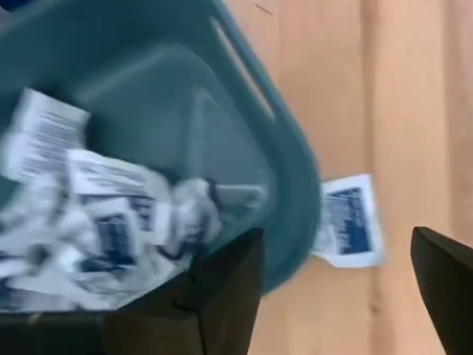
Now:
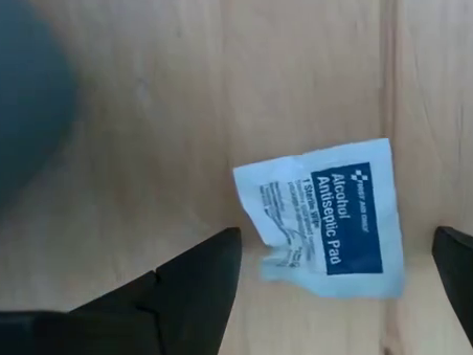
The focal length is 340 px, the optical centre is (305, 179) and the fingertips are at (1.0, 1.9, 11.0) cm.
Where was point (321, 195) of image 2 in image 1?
[334, 206]
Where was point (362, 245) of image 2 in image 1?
[358, 235]
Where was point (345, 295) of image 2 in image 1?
[349, 267]
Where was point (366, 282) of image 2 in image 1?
[361, 258]
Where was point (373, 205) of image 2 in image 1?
[362, 211]
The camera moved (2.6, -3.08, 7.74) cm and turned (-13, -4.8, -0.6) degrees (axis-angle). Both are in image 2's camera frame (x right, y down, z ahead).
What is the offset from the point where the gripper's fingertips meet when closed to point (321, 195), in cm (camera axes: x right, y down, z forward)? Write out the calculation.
Match in image 1: (334, 206)
Lens distortion: small
Without the rotation = (334, 206) rotated by (13, 4.8, 0.6) degrees = (364, 129)
Parallax in y = 129 - 195 = -66 px
Pixels from centre = 129 - 179 = -50 px
Depth = (focal length * move down - pixels from centre * move ahead) / parallax = (340 * (-3.08) - (-50) * 7.74) / (-66) = (-1047.2 - (-387)) / (-66) = -660.2 / (-66) = 10.0 cm
Right of the camera = (x - centre x) * depth / focal length = (321 - 305) * 10.0 / 340 = 0.5 cm
Down from the camera = (y - centre y) * depth / focal length = (195 - 179) * 10.0 / 340 = 0.5 cm
From the fingertips = (right, down, depth) - fingertips = (0.5, 0.5, 10.0) - (1.0, 1.9, 11.0) = (-0.5, -1.4, -1.0) cm
If I closed now, would that point be between the fingertips? maybe
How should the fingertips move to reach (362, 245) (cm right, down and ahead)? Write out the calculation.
Match in image 1: (358, 235)
Lens distortion: small
Without the rotation = (358, 235) rotated by (13, 4.8, 0.6) degrees = (387, 158)
Parallax in y = 158 - 245 = -87 px
Pixels from centre = 158 - 179 = -21 px
Depth = (focal length * move down - pixels from centre * move ahead) / parallax = (340 * (-3.08) - (-21) * 7.74) / (-87) = (-1047.2 - (-162.54)) / (-87) = -884.66 / (-87) = 10.2 cm
Right of the camera = (x - centre x) * depth / focal length = (362 - 305) * 10.2 / 340 = 1.7 cm
Down from the camera = (y - centre y) * depth / focal length = (245 - 179) * 10.2 / 340 = 2.0 cm
From the fingertips = (right, down, depth) - fingertips = (1.7, 2.0, 10.2) - (1.0, 1.9, 11.0) = (0.7, 0.1, -0.8) cm
If I closed now, would that point be between the fingertips? yes
